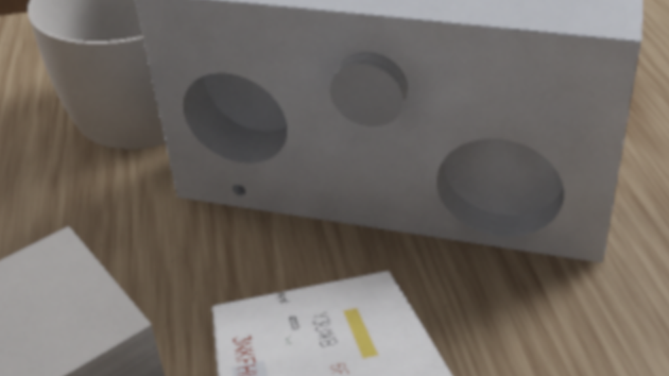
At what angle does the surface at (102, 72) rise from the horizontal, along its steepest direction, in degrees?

Approx. 89 degrees

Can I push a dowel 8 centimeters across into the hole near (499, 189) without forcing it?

No

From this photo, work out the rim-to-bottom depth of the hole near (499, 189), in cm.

Approx. 1 centimeter

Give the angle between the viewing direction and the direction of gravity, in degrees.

Approx. 49 degrees

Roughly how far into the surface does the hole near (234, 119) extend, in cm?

Approx. 2 centimeters

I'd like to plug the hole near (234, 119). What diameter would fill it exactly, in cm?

Approx. 4 centimeters

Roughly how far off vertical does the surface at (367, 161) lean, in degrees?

Approx. 0 degrees

